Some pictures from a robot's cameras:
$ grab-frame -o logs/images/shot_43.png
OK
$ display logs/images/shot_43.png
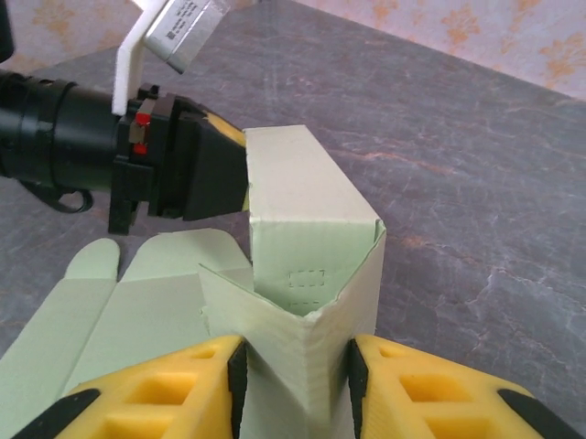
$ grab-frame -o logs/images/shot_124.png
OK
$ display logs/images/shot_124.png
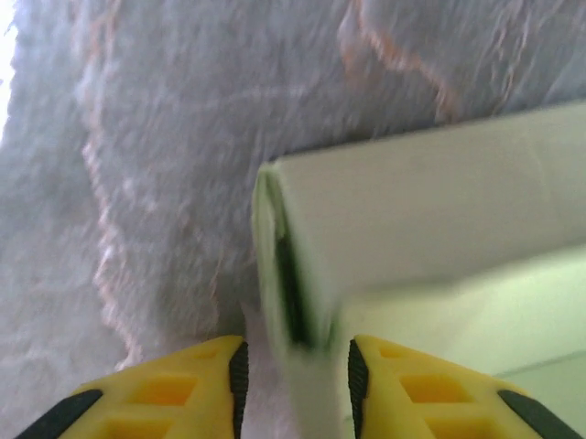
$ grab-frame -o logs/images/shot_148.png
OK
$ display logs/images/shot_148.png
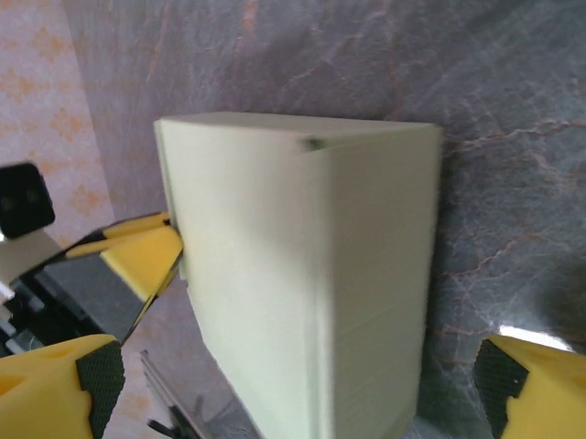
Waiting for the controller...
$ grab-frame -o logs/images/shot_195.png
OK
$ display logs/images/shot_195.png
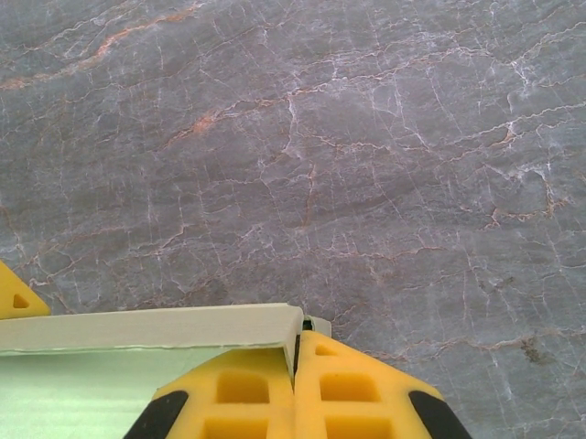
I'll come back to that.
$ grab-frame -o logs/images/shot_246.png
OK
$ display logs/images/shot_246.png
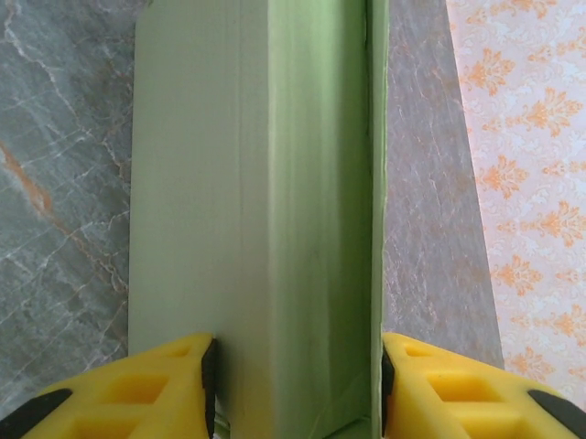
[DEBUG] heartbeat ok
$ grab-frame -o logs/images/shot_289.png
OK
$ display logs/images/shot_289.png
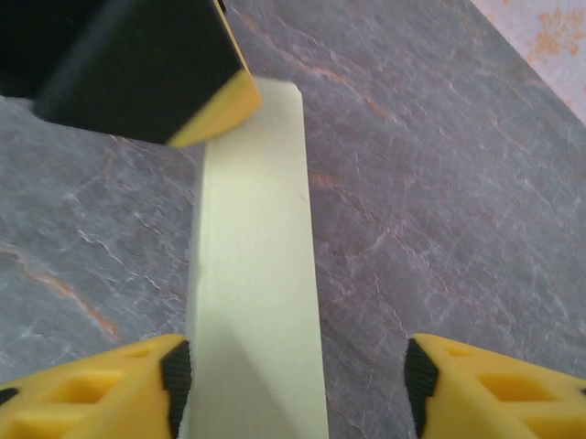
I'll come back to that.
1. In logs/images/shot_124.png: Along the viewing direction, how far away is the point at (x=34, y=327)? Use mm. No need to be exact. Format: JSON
{"answer_mm": 79}
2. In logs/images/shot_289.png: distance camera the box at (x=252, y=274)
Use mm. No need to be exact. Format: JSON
{"answer_mm": 122}
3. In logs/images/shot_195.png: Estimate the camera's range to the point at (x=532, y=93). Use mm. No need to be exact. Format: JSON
{"answer_mm": 220}
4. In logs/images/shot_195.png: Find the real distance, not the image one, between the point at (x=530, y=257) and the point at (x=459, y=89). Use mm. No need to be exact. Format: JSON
{"answer_mm": 112}
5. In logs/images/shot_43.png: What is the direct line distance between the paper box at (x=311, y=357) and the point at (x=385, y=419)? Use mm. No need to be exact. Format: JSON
{"answer_mm": 22}
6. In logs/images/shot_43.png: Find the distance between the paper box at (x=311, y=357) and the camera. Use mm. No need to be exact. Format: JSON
{"answer_mm": 78}
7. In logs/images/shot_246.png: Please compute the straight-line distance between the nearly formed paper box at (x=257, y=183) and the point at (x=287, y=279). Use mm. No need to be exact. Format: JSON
{"answer_mm": 23}
